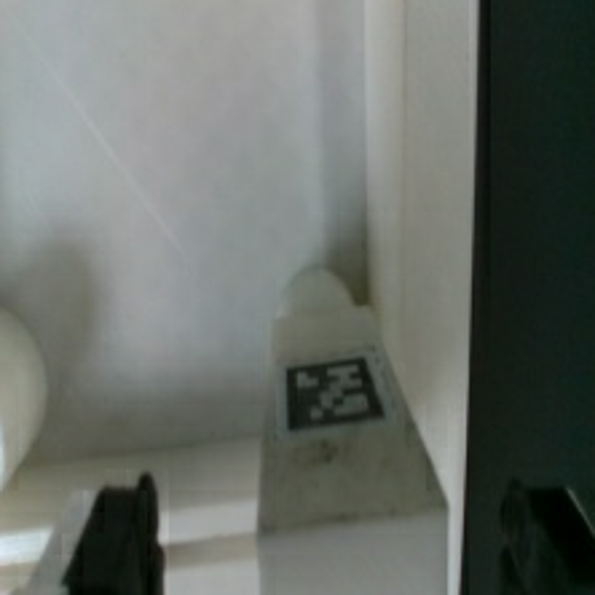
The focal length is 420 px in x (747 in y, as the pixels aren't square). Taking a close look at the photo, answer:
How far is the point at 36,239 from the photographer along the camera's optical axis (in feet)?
0.475

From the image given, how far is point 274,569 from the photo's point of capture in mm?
71

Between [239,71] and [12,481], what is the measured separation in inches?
4.47

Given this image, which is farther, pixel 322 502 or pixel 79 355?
pixel 79 355

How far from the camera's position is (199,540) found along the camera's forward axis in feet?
0.498

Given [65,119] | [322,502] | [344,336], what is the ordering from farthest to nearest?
1. [65,119]
2. [344,336]
3. [322,502]

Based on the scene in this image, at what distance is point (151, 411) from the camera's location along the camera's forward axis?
0.513ft

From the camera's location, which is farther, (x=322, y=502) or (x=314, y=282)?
(x=314, y=282)

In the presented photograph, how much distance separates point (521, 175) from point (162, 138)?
4.98 inches

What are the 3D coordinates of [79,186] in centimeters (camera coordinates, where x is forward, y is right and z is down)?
(14.3, -7.3, -2.1)

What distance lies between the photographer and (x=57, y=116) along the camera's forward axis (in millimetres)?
139

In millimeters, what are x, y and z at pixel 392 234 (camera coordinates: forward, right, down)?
(127, 29, -11)

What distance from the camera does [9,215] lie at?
0.470 ft

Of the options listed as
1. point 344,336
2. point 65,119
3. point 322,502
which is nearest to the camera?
point 322,502

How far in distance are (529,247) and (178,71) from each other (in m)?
0.130

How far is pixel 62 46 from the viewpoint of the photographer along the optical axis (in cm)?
13.6

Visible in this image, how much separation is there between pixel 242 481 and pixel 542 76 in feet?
0.434

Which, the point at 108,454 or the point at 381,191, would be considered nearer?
the point at 381,191

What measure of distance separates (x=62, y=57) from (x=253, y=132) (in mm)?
62

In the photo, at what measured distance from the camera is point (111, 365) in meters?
0.153

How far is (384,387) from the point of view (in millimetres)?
98

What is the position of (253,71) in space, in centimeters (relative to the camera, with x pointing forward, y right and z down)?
(14.1, -1.5, -4.2)
